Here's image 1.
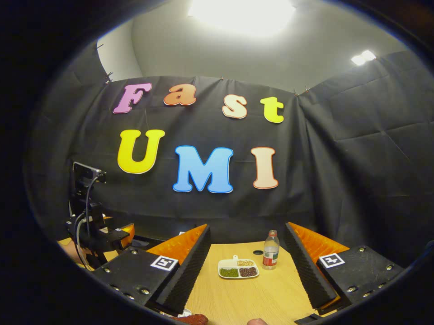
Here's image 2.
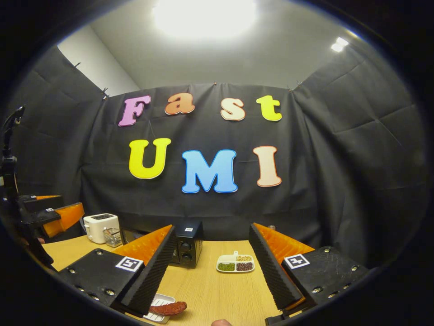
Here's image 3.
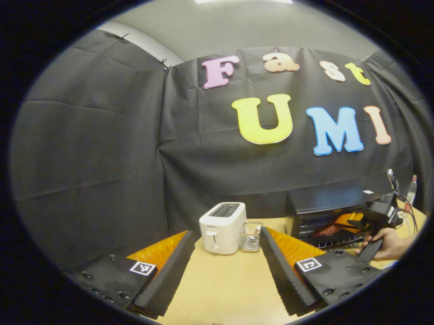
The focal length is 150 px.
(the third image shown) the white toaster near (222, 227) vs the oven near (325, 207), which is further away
The white toaster
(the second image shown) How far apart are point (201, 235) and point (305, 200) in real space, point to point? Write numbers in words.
Sixty-eight centimetres
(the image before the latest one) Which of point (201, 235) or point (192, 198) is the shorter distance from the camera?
Point (201, 235)
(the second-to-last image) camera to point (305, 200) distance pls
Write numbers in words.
Seventy-nine centimetres
